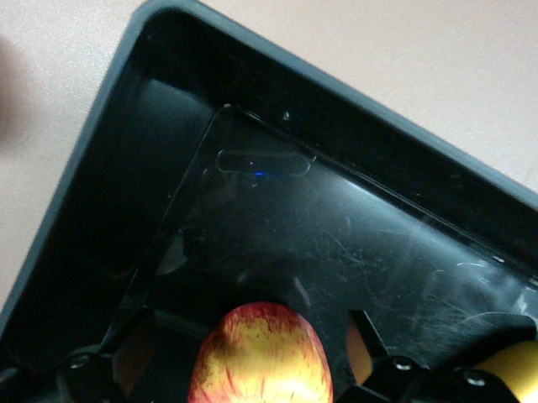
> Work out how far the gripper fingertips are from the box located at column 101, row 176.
approximately 105 millimeters
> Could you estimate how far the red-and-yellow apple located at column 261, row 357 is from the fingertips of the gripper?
approximately 34 millimeters
